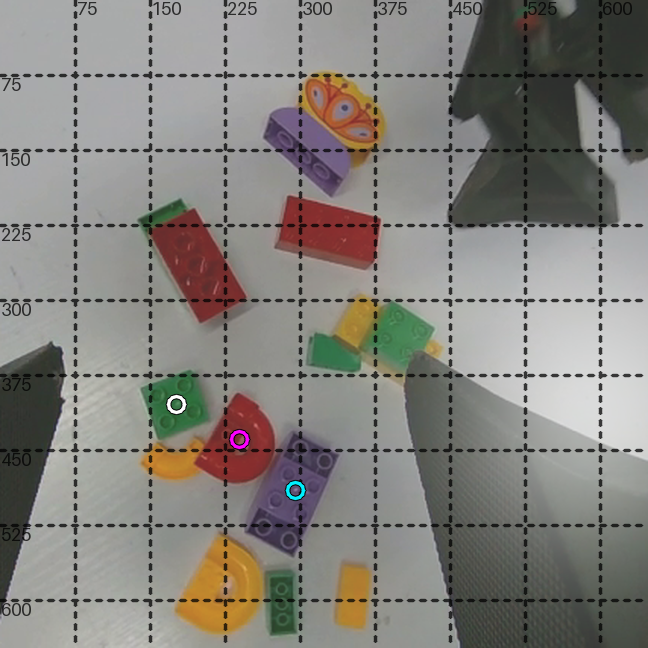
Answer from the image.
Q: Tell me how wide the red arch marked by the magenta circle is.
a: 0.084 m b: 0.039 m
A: b
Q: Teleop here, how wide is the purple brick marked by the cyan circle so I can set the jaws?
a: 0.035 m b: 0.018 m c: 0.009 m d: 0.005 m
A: a
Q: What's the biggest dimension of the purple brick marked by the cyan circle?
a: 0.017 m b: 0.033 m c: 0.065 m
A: c
